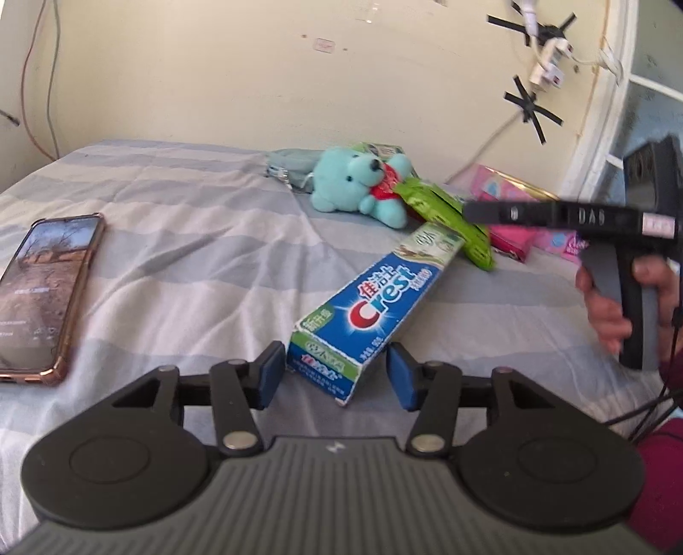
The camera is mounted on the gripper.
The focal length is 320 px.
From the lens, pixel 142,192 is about 27.8 centimetres away.
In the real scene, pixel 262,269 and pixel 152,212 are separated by 13.2 centimetres, point to point.
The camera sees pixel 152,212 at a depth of 24.8 centimetres.
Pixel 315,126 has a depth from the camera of 53.8 centimetres.
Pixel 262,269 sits 21.2 centimetres from the camera.
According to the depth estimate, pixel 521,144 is 63.1 centimetres from the camera.
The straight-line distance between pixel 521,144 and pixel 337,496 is 82.6 centimetres.
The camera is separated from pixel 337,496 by 4.6 centimetres.
